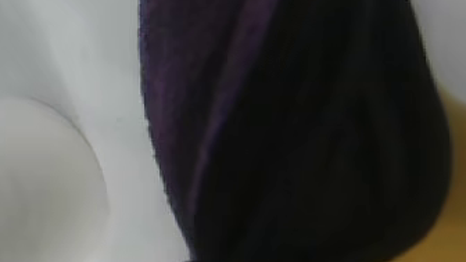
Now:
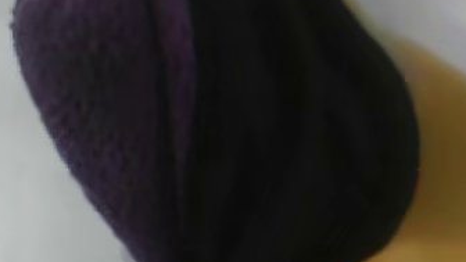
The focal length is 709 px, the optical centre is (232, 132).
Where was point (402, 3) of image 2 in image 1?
out of view
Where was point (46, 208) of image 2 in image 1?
out of view
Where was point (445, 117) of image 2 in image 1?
out of view
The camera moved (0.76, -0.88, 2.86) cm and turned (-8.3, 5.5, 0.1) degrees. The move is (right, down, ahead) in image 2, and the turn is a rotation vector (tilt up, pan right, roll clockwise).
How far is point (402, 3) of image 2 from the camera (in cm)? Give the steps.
In image 1: out of view, so can't triangulate
Estimated depth ≈ 12.0 cm
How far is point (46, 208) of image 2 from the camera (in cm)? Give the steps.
In image 1: out of view, so can't triangulate
Estimated depth ≈ 16.1 cm
